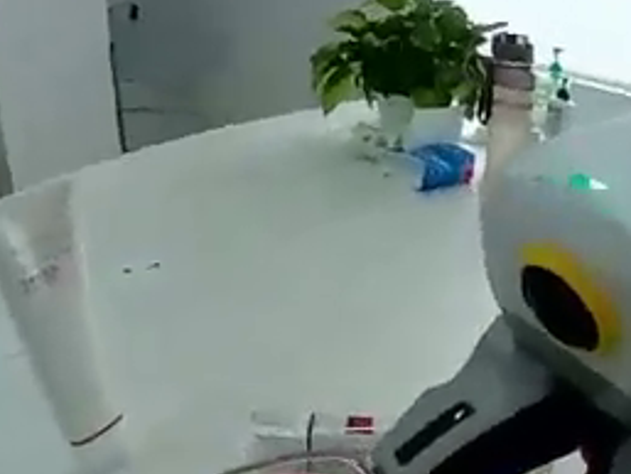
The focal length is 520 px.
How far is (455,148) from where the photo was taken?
852 mm

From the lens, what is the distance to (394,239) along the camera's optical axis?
2.071ft

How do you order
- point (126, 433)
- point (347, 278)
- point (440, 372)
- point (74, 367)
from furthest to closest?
1. point (347, 278)
2. point (440, 372)
3. point (126, 433)
4. point (74, 367)

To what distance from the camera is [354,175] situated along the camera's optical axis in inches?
34.93

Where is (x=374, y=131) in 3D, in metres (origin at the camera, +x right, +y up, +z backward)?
(0.113, 0.206, -0.987)

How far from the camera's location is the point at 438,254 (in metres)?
0.59

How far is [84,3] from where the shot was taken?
2.42m

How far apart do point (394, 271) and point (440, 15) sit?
23.62 inches

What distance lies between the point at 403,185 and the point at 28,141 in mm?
2294

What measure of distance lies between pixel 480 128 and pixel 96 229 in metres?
0.73

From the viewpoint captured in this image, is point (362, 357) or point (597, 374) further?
point (362, 357)

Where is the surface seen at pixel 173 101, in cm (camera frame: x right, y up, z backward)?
(-94.0, 94.0, -335.5)

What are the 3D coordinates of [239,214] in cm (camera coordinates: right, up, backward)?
(-10.5, 3.2, -71.9)

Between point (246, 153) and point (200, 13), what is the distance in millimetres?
2361

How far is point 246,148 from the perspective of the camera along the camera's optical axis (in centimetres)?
111.1

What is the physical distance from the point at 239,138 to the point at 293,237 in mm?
656

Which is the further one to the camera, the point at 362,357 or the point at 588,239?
the point at 362,357

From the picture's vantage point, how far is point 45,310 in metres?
0.25

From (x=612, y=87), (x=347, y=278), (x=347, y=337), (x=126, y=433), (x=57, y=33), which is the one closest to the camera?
(x=126, y=433)

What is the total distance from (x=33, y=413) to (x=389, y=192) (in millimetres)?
599

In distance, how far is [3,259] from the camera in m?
0.23

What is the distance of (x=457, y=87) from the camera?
35.30 inches

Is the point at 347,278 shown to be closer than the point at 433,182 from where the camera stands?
Yes
